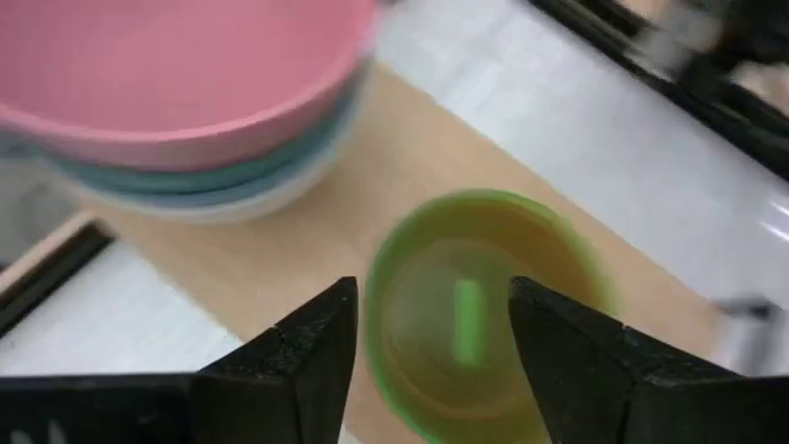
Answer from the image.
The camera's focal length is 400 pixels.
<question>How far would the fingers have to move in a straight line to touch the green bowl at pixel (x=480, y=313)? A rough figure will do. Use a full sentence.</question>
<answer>The gap between the jaw tips and the green bowl at pixel (x=480, y=313) is about 12 cm.</answer>
